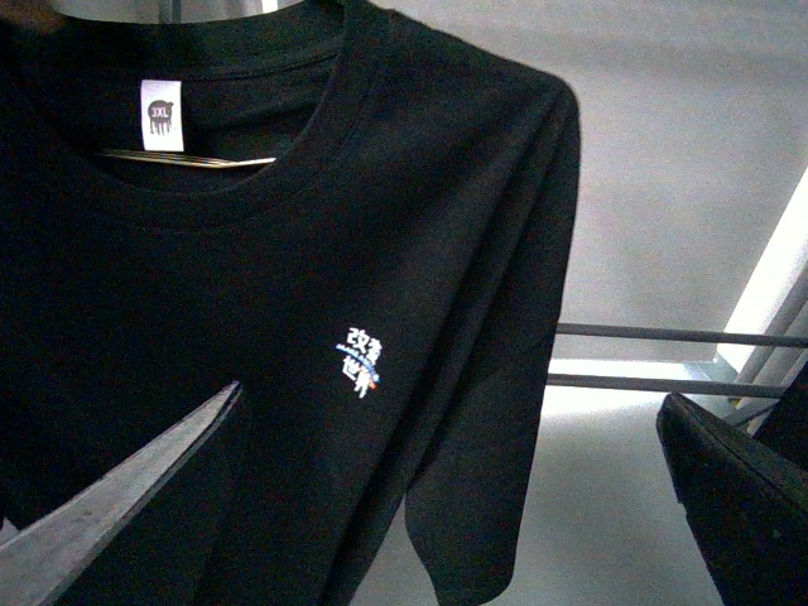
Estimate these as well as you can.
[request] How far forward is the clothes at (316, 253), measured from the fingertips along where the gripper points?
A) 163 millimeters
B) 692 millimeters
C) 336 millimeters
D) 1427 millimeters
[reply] A)
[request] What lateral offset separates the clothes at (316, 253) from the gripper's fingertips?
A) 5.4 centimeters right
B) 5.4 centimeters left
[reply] B)
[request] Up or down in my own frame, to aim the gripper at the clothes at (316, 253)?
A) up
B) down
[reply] B)
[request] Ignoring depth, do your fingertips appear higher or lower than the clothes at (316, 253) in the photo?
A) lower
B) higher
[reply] A)
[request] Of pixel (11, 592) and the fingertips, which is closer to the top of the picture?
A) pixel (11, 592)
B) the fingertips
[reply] B)
